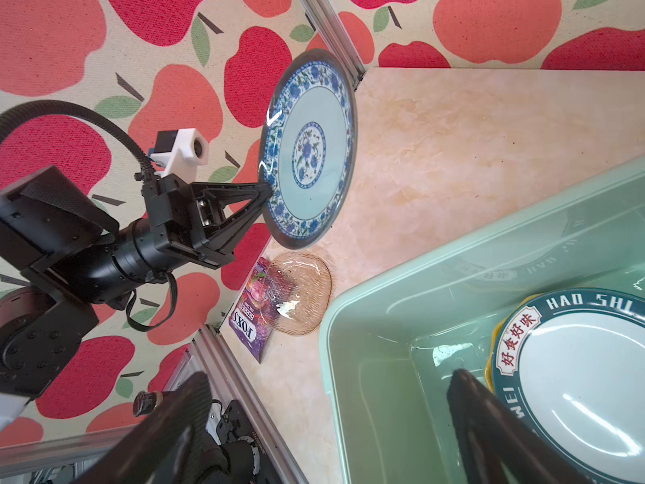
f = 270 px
Give me the in-plane correction for aiming the gripper at the small blue-patterned plate at (309,128). In centimeters, please.
Move 1.4 cm to the left and 5.6 cm up.
How far is the small blue-patterned plate at (309,128) in front of your fingers, counting only the gripper's forward direction in centimeters?
About 18.9 cm along the axis.
What forward advance puts the fingertips level with the mint-green plastic bin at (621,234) in centimeters?
14.2 cm in the pointing direction.
side-to-side offset of the mint-green plastic bin from fingertips
In centimeters, please.
Something like 25.5 cm to the right.
